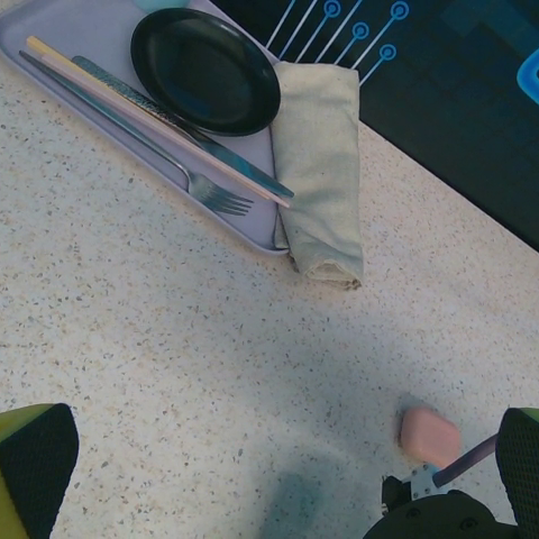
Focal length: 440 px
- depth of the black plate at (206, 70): 43.2 centimetres
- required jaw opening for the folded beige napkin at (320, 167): 8.8 centimetres
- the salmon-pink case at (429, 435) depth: 38.7 centimetres
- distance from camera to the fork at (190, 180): 37.9 centimetres
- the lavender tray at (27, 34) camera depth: 36.2 centimetres
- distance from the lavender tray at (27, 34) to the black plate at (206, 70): 15.5 centimetres
